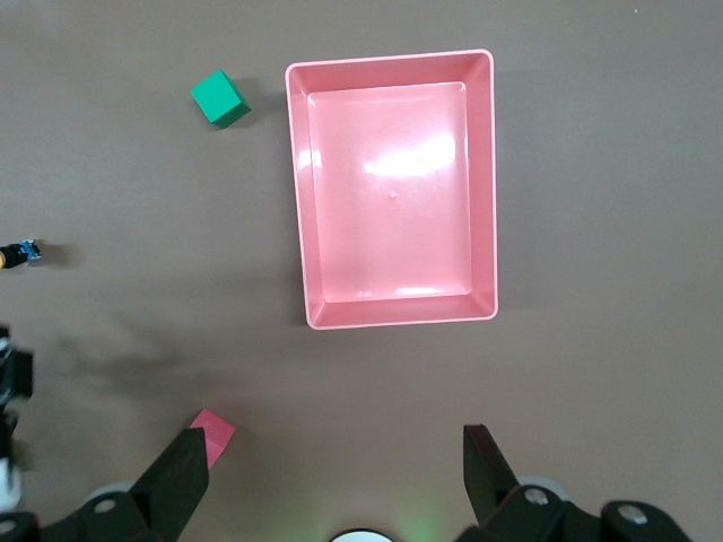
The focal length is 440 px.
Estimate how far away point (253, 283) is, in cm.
64.9
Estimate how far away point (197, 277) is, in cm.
65.0
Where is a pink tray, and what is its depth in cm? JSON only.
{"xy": [392, 132], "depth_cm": 60.4}
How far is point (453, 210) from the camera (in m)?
0.620
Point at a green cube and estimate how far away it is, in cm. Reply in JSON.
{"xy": [221, 102], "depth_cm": 55.9}
